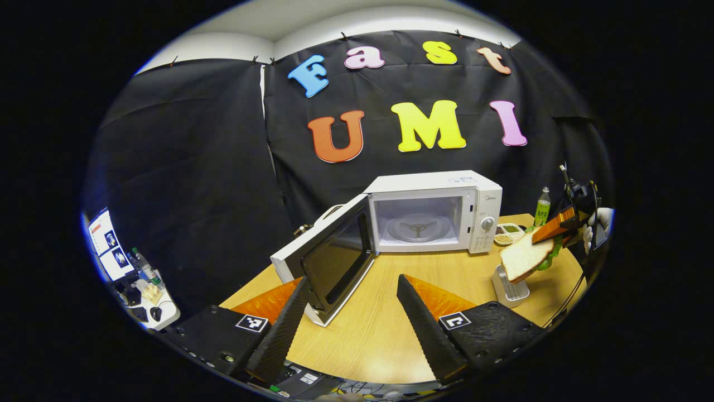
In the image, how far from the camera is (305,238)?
0.291m

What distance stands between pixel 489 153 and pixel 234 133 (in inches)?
52.21

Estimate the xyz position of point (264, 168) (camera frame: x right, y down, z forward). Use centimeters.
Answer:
(-50.6, -22.3, 88.8)

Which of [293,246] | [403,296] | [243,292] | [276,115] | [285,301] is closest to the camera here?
[285,301]

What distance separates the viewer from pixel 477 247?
1.404 feet

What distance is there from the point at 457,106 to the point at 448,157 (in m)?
0.328

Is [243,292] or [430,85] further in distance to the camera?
[430,85]

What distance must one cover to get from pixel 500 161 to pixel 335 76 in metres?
1.027

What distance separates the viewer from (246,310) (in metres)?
0.078

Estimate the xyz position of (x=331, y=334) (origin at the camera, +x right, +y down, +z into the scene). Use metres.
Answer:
(-0.050, 0.318, 0.284)

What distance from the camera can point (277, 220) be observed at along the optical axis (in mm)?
973

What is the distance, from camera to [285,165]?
3.047 feet

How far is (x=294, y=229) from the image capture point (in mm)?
1062

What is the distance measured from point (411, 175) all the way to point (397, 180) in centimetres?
8.7

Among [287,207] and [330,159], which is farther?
[287,207]

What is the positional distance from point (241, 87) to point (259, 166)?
590 millimetres

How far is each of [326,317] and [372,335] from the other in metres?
0.110

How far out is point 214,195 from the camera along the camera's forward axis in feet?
2.218

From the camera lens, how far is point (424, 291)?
0.355 ft

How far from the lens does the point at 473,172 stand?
0.559 metres

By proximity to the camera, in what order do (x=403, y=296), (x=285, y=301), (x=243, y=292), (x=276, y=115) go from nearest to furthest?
1. (x=285, y=301)
2. (x=403, y=296)
3. (x=243, y=292)
4. (x=276, y=115)

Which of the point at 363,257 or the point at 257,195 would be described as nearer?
the point at 363,257

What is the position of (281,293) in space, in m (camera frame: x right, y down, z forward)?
(-0.054, 0.075, 0.108)
